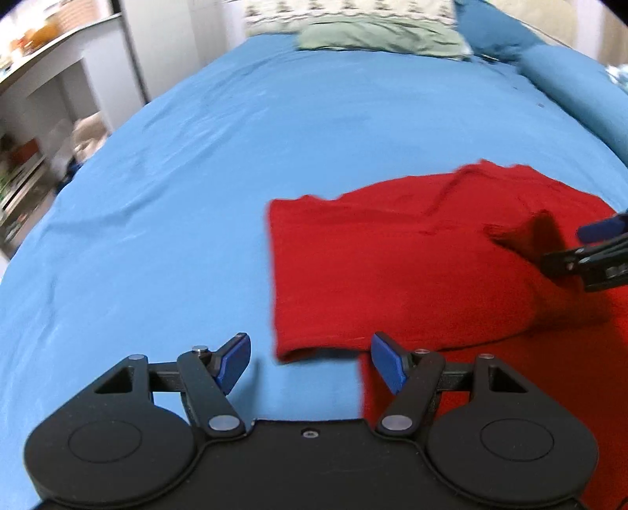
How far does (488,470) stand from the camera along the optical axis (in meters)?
0.040

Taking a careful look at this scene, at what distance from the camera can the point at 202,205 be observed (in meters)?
0.296

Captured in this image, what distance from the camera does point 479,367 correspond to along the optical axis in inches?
3.26

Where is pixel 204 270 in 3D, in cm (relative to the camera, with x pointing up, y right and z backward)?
(0.2, -9.2, -23.9)

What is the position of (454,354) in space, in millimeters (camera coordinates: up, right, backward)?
(-52, 90, -165)

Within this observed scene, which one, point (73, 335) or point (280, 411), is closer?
point (280, 411)

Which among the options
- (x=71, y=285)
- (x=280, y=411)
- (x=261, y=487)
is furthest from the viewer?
(x=71, y=285)

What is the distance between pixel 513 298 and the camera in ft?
0.587

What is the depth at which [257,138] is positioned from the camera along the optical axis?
1.264 ft

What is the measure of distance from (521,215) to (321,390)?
0.912ft

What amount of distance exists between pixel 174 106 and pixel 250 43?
79.5 centimetres

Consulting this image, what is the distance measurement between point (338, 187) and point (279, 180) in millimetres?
68

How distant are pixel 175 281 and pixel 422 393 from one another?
22.1 cm

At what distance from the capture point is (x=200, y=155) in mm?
366

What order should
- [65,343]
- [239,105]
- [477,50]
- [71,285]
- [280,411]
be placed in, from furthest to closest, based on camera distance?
[477,50], [239,105], [71,285], [65,343], [280,411]

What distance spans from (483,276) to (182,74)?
137.3cm

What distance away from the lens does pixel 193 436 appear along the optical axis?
0.054 metres

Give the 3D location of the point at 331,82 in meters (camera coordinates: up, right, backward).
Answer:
(0.424, 0.043, -0.551)

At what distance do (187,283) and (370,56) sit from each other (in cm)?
96.6

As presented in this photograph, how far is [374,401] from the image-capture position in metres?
0.160

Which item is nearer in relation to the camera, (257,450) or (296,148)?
(257,450)

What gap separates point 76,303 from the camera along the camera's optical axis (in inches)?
8.73

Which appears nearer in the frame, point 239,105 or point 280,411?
point 280,411
